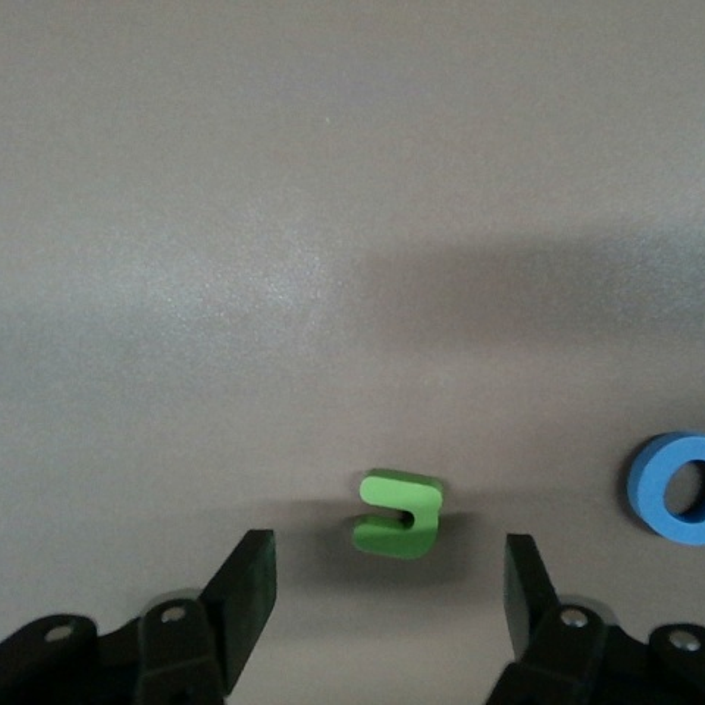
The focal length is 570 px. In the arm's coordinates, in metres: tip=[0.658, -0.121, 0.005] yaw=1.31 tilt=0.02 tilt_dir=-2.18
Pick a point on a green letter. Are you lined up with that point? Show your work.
Green letter: pixel (425, 517)
Going straight down, the gripper lands at: (391, 559)
Offset right in the image ≈ 0.011 m
Offset up in the image ≈ 0.016 m
Image right, in the arm's axes = (cos(yaw), sin(yaw)) = (cos(1.31), sin(1.31)) = (0.258, 0.966)
Image up, in the arm's axes = (-sin(yaw), cos(yaw)) = (-0.966, 0.258)
Move = offset right × image right + offset up × image up = 0.011 × (0.258, 0.966) + 0.016 × (-0.966, 0.258) = (-0.013, 0.015) m
Target = tip + move = (0.658, -0.121) + (-0.013, 0.015) = (0.645, -0.106) m
Length of the move = √((-0.013)² + 0.015²) = 0.01985 m
Lined up (within 0.02 m)? 0.01985 < 0.02, so yes
